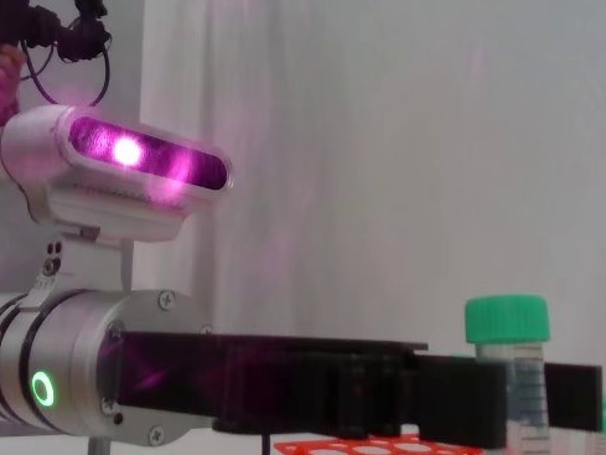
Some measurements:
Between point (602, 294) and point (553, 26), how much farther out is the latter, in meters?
Approximately 0.100 meters.
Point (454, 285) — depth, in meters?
Approximately 0.819 meters.
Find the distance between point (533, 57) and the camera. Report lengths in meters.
Approximately 0.768 meters.
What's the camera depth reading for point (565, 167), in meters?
Approximately 0.714 meters.
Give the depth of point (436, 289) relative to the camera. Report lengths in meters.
Approximately 0.844 meters.
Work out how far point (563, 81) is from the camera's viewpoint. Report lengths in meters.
Approximately 0.732 meters.
